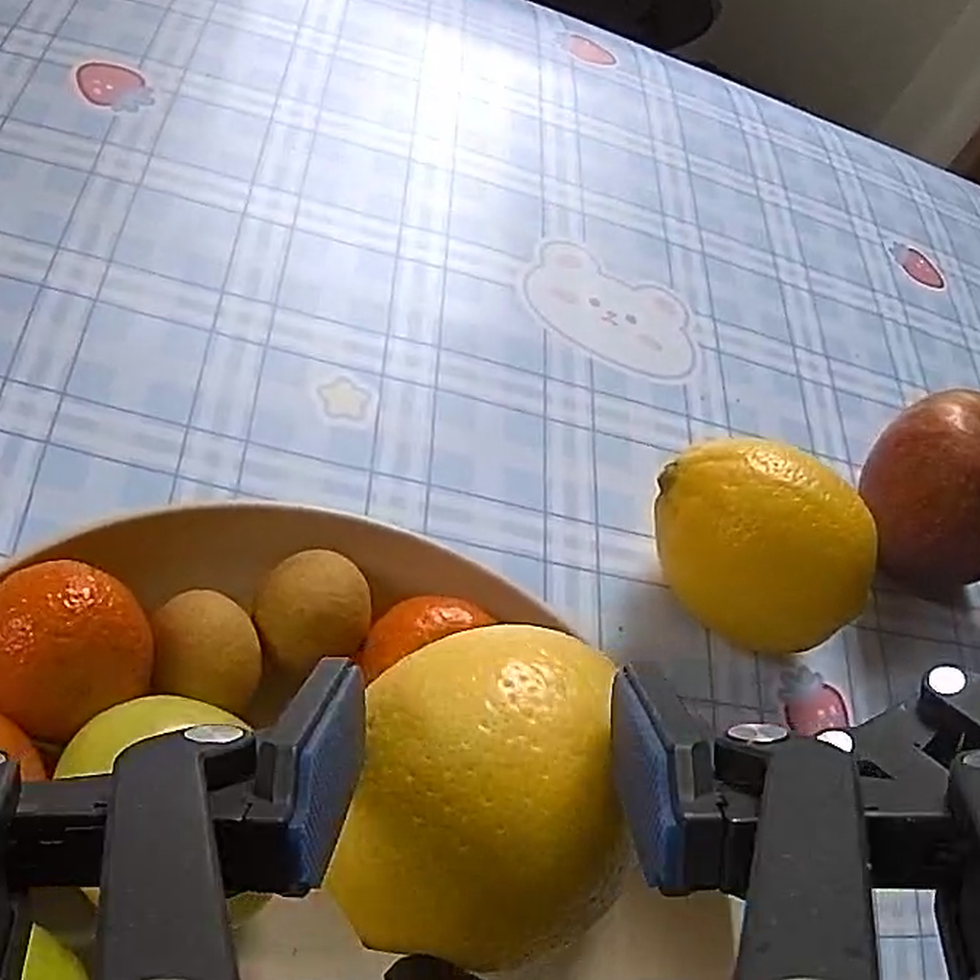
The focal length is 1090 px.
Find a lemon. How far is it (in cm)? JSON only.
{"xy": [762, 531], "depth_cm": 27.0}
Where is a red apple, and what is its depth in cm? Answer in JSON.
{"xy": [956, 490], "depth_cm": 30.6}
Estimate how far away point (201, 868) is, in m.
0.077
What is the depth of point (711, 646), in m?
0.301
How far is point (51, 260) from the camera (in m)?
0.294
